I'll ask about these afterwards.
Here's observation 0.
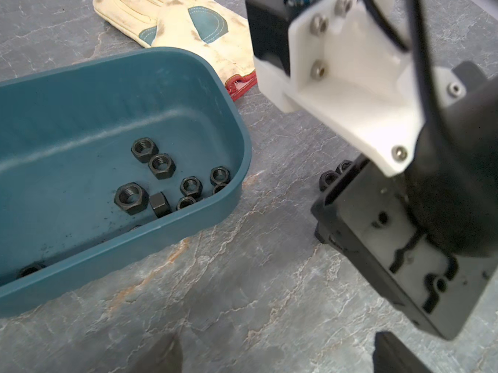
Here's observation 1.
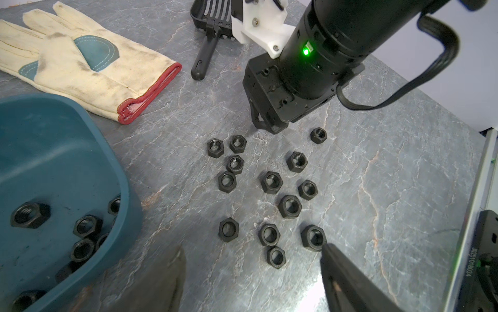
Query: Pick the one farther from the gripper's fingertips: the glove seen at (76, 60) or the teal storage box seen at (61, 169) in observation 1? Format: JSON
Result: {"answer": "glove"}
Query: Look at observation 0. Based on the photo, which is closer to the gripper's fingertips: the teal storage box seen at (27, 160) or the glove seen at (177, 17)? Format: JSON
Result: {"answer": "teal storage box"}
